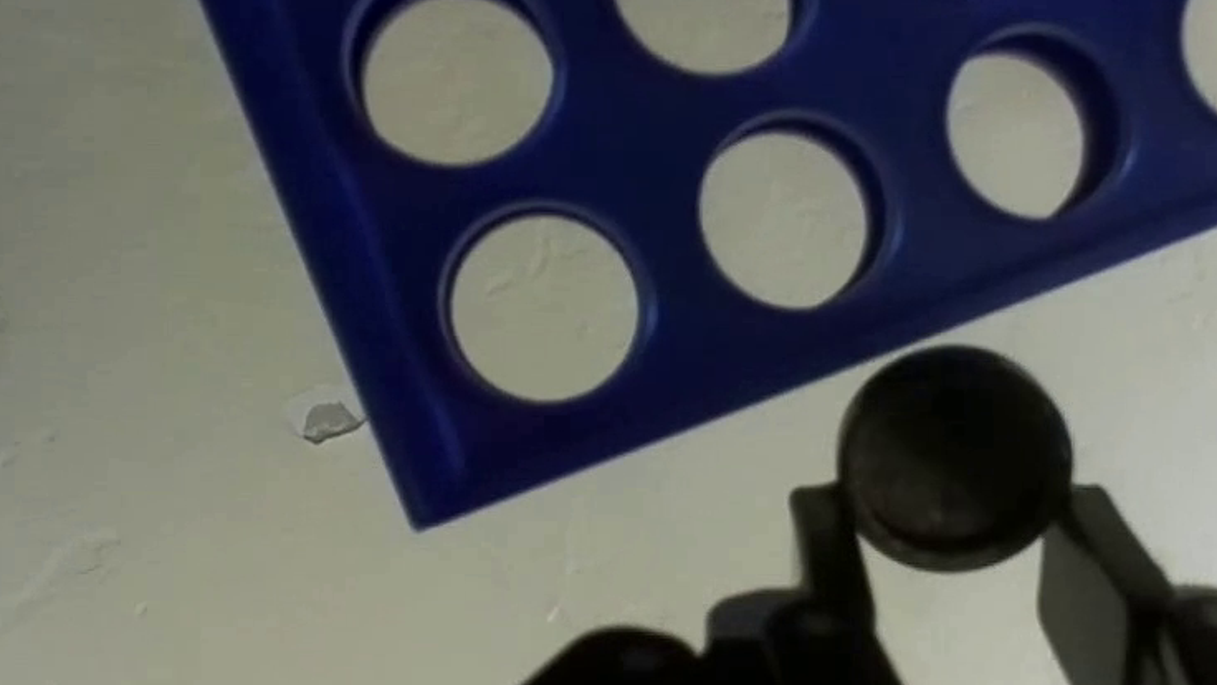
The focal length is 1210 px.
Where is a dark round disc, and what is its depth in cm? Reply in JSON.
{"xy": [953, 432], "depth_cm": 16.7}
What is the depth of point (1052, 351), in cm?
34.3
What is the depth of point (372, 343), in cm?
15.3
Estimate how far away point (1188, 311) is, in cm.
35.3
